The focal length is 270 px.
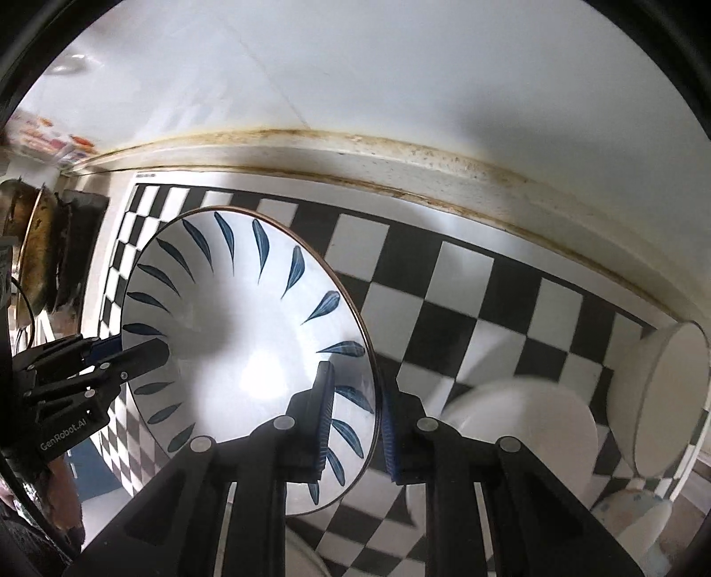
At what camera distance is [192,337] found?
168 mm

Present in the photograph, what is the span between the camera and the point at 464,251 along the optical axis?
0.736 feet

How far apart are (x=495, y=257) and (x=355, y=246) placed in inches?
4.96

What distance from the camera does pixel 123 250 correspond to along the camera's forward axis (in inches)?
13.25

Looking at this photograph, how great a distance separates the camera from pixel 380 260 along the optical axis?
24.1cm

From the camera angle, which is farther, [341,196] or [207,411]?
[341,196]

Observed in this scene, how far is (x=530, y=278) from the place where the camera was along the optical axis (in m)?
0.209

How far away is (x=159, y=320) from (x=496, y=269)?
0.904ft

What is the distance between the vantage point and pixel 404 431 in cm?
7.7

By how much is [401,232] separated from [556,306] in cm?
16.0

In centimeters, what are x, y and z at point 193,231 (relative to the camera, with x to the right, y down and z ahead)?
(-9.8, -4.1, 14.1)

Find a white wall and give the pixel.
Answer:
(399,67)

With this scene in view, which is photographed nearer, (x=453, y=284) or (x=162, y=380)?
(x=162, y=380)

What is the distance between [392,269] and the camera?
0.237 metres

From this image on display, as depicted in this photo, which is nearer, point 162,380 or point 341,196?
point 162,380

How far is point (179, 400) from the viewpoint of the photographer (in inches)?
6.73

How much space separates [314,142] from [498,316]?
215 mm

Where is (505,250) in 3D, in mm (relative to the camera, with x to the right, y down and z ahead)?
(132, -42, 215)
